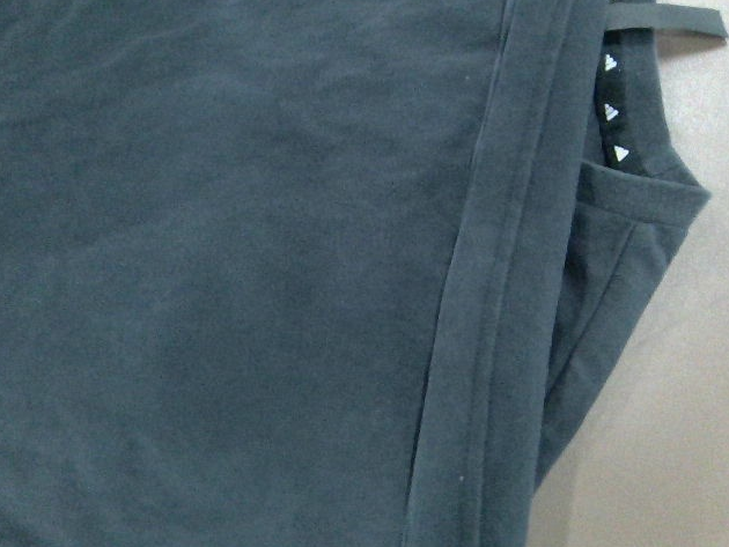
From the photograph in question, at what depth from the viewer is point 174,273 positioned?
212mm

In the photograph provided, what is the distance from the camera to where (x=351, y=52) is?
232 millimetres

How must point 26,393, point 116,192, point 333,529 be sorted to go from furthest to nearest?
point 116,192, point 26,393, point 333,529

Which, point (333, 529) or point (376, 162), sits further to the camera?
point (376, 162)

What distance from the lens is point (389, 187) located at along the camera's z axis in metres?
0.212

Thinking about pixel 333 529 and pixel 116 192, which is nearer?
pixel 333 529

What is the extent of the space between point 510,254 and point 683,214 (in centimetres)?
6.3

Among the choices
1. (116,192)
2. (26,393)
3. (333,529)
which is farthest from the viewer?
(116,192)

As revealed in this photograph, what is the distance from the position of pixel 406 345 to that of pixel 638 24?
0.163 meters

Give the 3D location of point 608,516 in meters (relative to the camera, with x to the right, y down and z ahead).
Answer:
(0.080, 0.080, 0.175)

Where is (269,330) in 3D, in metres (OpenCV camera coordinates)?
(-0.036, 0.021, 0.200)

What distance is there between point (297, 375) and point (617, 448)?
113 mm

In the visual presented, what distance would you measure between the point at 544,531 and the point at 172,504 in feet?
0.417

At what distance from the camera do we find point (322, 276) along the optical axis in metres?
0.204

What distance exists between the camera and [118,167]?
0.229m

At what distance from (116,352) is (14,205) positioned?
0.085 m

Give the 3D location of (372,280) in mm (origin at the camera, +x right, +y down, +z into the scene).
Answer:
(3, 3, 202)

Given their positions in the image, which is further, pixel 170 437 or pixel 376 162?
pixel 376 162

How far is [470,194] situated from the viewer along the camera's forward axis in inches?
8.18

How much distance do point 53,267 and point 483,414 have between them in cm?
17.8

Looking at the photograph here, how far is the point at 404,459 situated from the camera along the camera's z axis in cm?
18.4

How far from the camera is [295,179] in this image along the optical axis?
21.7 centimetres

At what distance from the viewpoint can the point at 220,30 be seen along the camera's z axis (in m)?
0.243
